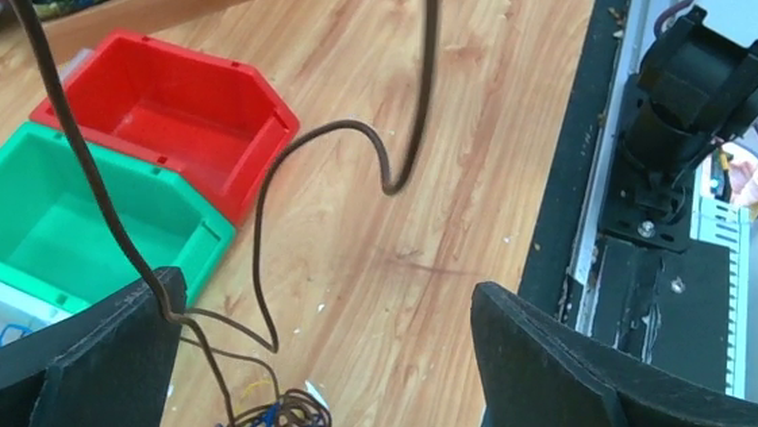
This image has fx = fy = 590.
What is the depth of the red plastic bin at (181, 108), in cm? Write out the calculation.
Physical size ≈ 18.0 cm
Opposite edges: (89, 57), (271, 162)
Apparent size = √((271 - 89)² + (162 - 57)²) = 210 px
Depth = focal length · physical size / apparent size = 590 · 18.0 / 210 = 50.6 cm
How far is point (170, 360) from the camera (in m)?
0.140
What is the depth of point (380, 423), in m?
0.404
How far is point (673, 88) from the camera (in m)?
0.423
